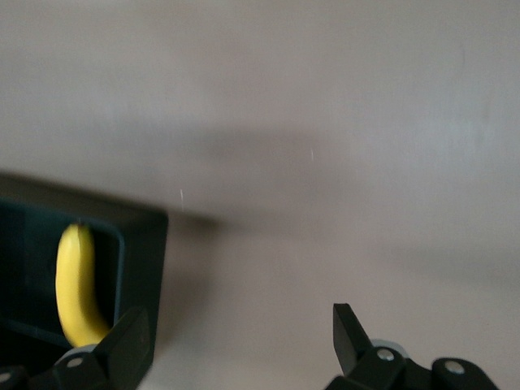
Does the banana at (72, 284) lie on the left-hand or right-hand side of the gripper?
left
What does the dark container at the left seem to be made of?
Probably plastic
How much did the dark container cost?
Can't tell from the photo
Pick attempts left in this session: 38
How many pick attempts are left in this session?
38 pick attempts
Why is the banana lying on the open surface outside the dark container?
It isn't; it's inside the container
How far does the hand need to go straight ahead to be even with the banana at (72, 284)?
19.3 centimeters
